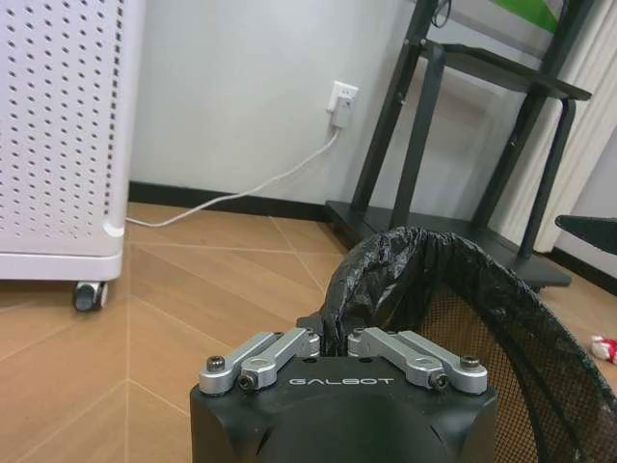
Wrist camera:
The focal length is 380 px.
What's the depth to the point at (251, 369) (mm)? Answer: That's 143 mm.
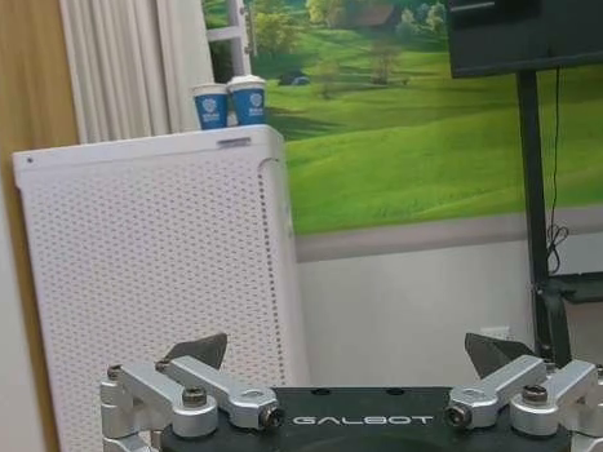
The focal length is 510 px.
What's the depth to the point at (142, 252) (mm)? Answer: That's 1107 mm.
